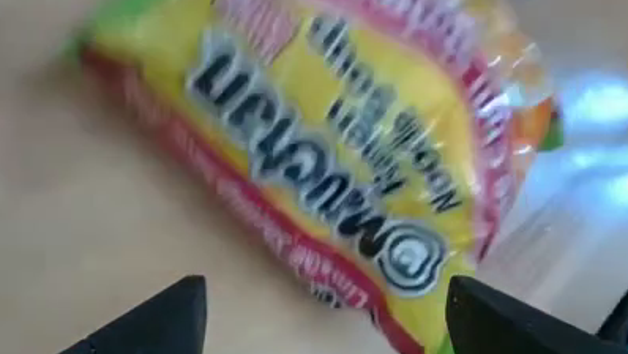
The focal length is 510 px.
Input: Along the viewing direction, how far away is point column 117, row 48?
Output: 117 mm
Input: distance camera point column 431, row 241
Output: 143 mm
Input: what is distance between point column 117, row 48 and point column 198, row 40
Output: 19 mm
Input: I'm trying to figure out if point column 177, row 244 or point column 198, row 40 is closer to the camera. Which?
Output: point column 198, row 40
Input: Is point column 311, row 40 more distant from the camera than 300 mm?
Output: no
Input: how far between point column 177, row 244 and point column 212, row 131
Output: 37 mm
